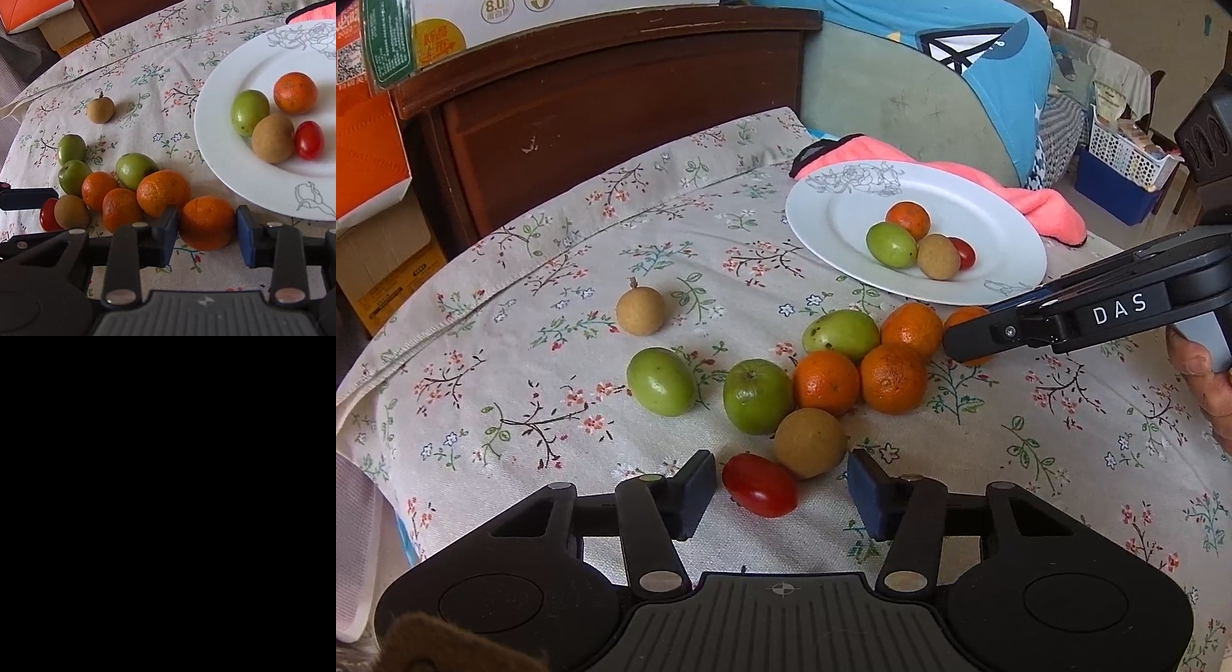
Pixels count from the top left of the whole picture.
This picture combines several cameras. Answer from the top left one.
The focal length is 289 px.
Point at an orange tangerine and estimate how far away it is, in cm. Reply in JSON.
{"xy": [207, 223], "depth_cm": 12.9}
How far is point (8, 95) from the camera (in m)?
0.48
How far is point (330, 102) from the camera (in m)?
0.20
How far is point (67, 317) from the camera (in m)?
0.05
